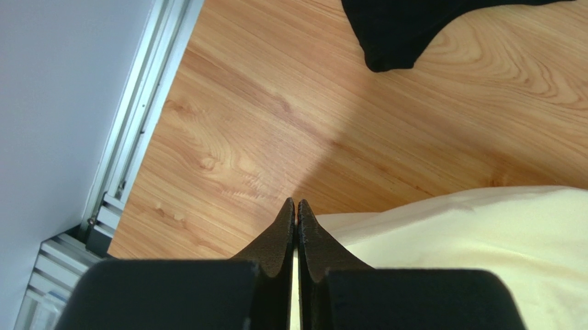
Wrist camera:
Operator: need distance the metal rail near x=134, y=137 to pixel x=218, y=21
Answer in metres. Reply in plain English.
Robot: I get 0.167 meters.
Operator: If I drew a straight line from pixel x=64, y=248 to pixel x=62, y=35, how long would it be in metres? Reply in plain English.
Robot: Approximately 0.265 meters.
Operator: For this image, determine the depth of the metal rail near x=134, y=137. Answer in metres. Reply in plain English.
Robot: 0.344 meters.
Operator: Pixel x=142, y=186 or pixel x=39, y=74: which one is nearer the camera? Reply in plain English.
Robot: Pixel x=39, y=74 is closer.
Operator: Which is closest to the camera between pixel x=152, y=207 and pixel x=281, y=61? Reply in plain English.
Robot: It looks like pixel x=281, y=61 is nearer.
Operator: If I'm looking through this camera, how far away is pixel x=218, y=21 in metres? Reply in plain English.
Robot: 0.279 meters, roughly.
